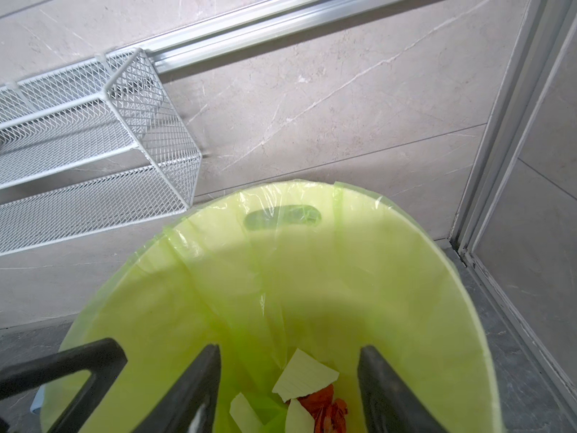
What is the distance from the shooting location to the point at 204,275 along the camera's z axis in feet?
0.808

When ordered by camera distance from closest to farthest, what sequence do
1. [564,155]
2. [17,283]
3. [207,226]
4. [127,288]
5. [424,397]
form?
[424,397]
[127,288]
[207,226]
[564,155]
[17,283]

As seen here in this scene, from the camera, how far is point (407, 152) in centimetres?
37.0

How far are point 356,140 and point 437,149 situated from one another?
132 millimetres

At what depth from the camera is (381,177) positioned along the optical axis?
1.288 feet

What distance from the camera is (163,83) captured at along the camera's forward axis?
29.1cm

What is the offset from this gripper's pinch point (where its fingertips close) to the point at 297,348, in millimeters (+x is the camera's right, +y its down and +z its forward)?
(10, 115, 230)

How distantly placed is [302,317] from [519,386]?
0.322 m

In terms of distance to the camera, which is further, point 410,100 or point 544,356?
point 544,356

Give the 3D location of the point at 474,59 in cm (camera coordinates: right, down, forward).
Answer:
(23.3, -18.3, 29.9)

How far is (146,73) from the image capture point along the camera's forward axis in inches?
9.83

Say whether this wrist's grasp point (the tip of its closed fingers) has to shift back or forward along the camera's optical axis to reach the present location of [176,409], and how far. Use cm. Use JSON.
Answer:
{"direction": "back", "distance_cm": 3.1}

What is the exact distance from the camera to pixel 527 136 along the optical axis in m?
0.342

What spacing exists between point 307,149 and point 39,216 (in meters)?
0.390

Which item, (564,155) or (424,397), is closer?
(424,397)

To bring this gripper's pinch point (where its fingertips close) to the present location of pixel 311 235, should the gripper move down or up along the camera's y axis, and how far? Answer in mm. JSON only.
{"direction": "up", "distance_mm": 33}

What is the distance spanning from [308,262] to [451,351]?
0.145 metres

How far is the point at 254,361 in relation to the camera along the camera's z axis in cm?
30.5

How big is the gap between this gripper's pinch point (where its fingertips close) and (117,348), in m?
0.091

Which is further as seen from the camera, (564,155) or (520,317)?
(520,317)

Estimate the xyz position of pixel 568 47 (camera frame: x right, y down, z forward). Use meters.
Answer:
(0.326, -0.182, 0.276)

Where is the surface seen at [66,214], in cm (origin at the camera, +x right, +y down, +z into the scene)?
(-30.0, -0.3, 33.2)

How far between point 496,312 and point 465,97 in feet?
1.071

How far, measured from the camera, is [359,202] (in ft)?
0.683

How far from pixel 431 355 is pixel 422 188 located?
31.9 centimetres

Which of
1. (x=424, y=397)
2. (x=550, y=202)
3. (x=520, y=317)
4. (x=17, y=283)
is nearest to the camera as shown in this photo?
(x=424, y=397)

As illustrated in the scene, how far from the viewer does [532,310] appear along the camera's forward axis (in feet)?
1.275
